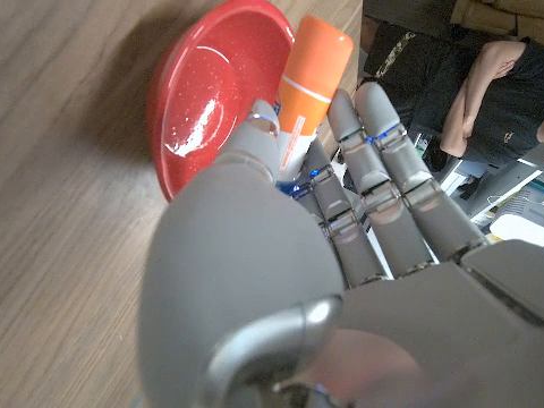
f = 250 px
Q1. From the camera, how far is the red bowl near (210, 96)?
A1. about 0.238 m

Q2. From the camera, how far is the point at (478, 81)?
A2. about 1.024 m

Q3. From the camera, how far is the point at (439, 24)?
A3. about 1.244 m

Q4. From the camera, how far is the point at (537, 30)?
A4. about 0.974 m

